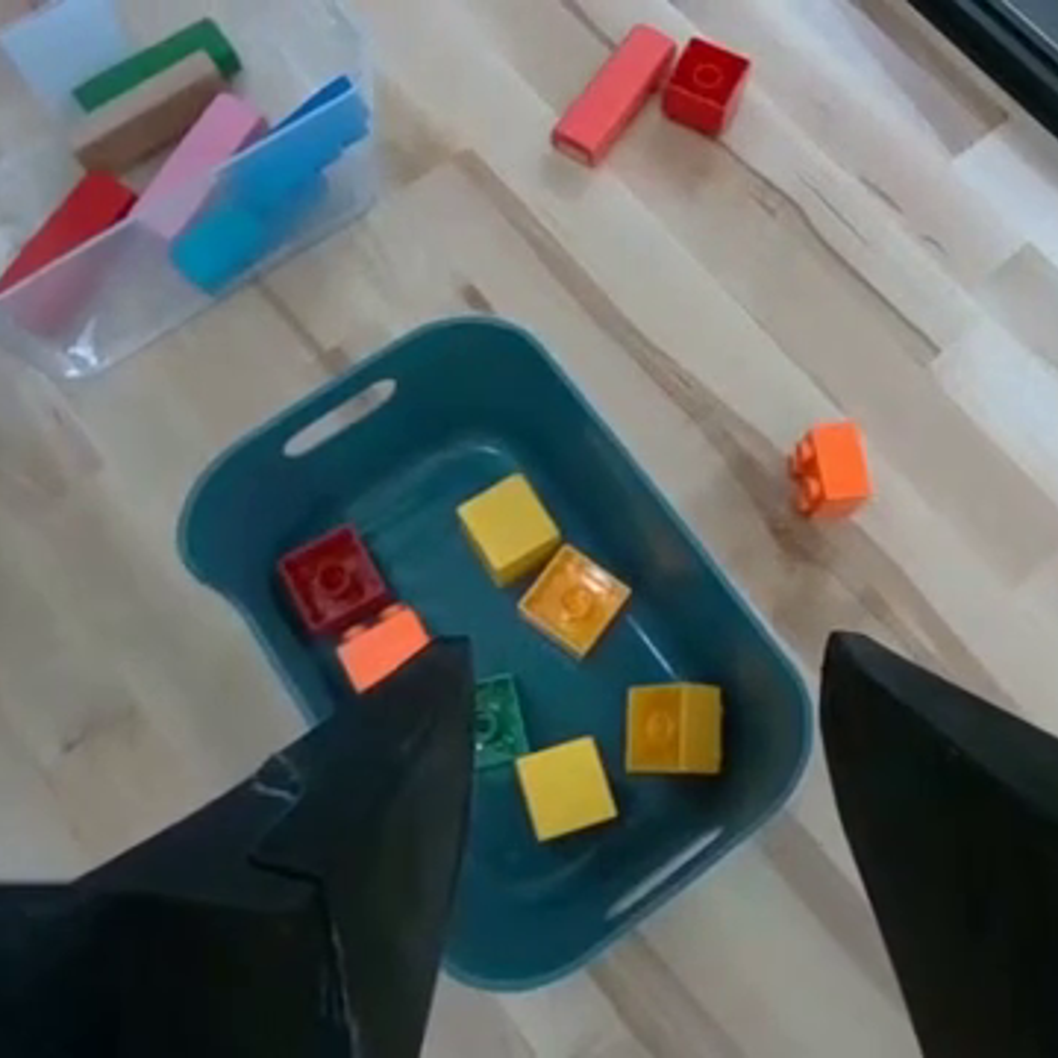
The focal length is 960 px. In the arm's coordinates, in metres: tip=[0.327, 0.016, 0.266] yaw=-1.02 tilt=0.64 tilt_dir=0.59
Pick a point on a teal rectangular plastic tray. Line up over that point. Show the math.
Teal rectangular plastic tray: pixel (456, 409)
Where the gripper would land: (624, 762)
Offset right in the image ≈ -0.067 m
Offset up in the image ≈ 0.139 m
Image right, in the arm's axes = (cos(yaw), sin(yaw)) = (cos(-1.02), sin(-1.02)) = (0.523, -0.852)
Image up, in the arm's axes = (-sin(yaw), cos(yaw)) = (0.852, 0.523)
Move = offset right * image right + offset up * image up = -0.067 * (0.523, -0.852) + 0.139 * (0.852, 0.523) = (0.083, 0.130) m
Goal = tip + move = (0.327, 0.016) + (0.083, 0.130) = (0.410, 0.146) m
Length of the move = sqrt(0.083^2 + 0.130^2) = 0.154 m
Lined up to begin with (within 0.02 m)? 0.154 >= 0.02, so no
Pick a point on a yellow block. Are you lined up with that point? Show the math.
Yellow block: pixel (562, 774)
Where the gripper would land: (624, 762)
Offset right in the image ≈ -0.023 m
Offset up in the image ≈ -0.005 m
Image right, in the arm's axes = (cos(yaw), sin(yaw)) = (cos(-1.02), sin(-1.02)) = (0.523, -0.852)
Image up, in the arm's axes = (-sin(yaw), cos(yaw)) = (0.852, 0.523)
Move = offset right * image right + offset up * image up = -0.023 * (0.523, -0.852) + (-0.005) * (0.852, 0.523) = (-0.016, 0.017) m
Goal = tip + move = (0.327, 0.016) + (-0.016, 0.017) = (0.311, 0.033) m
Length of the move = sqrt((-0.016)^2 + 0.017^2) = 0.023 m
Lined up (within 0.02 m)? 0.023 >= 0.02, so no
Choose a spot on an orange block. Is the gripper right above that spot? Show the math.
Orange block: pixel (830, 471)
Where the gripper would land: (624, 762)
Offset right in the image ≈ 0.083 m
Offset up in the image ≈ 0.113 m
Image right, in the arm's axes = (cos(yaw), sin(yaw)) = (cos(-1.02), sin(-1.02)) = (0.523, -0.852)
Image up, in the arm's axes = (-sin(yaw), cos(yaw)) = (0.852, 0.523)
Move = offset right * image right + offset up * image up = 0.083 * (0.523, -0.852) + 0.113 * (0.852, 0.523) = (0.140, -0.012) m
Goal = tip + move = (0.327, 0.016) + (0.140, -0.012) = (0.467, 0.004) m
Length of the move = sqrt(0.140^2 + (-0.012)^2) = 0.141 m
Lined up (within 0.02 m)? 0.141 >= 0.02, so no
